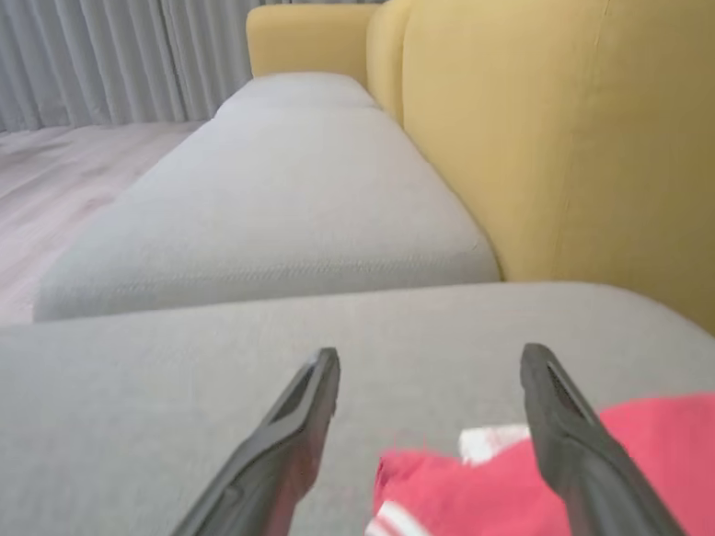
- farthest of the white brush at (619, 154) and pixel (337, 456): not in view
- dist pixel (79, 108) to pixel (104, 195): 1.8 metres
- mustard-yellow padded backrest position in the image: (598, 121)
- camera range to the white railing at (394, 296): not in this picture
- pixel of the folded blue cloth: not visible
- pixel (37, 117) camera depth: 3.4 metres
